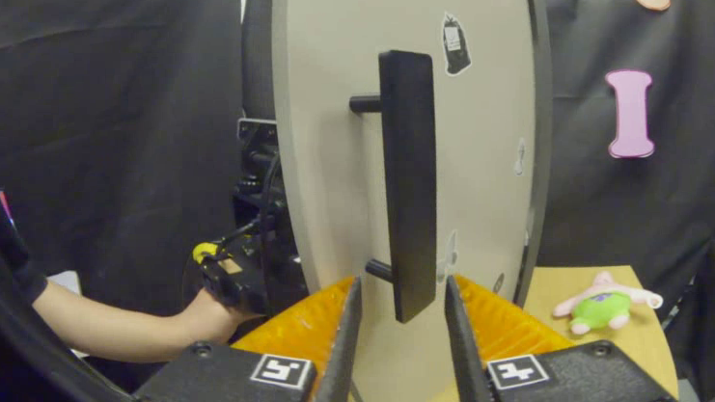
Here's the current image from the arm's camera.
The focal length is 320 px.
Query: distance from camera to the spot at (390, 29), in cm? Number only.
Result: 15.3
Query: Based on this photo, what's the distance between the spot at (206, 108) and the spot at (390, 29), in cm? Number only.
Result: 89.5
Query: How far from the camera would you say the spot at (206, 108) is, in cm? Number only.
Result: 86.1
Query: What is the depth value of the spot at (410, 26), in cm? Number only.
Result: 16.4
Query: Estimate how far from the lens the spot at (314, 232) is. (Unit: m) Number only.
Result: 0.150
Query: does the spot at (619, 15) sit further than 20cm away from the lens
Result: yes
